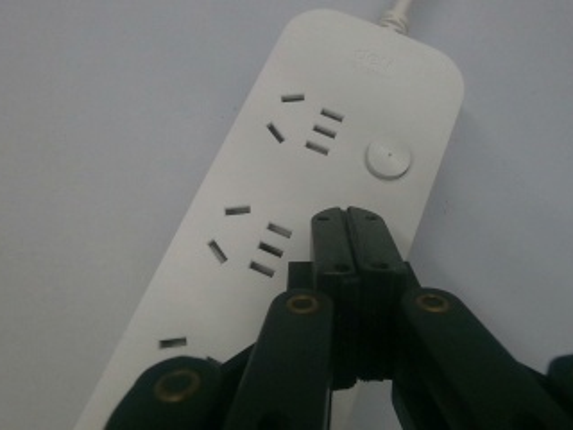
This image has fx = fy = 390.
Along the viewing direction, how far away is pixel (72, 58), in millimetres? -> 168
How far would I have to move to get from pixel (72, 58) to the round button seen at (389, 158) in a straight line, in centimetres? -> 14.0
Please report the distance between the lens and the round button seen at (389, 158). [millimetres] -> 121
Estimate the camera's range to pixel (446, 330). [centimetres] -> 6.2
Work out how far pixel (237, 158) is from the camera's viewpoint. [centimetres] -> 12.3
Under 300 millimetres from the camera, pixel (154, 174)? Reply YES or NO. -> YES
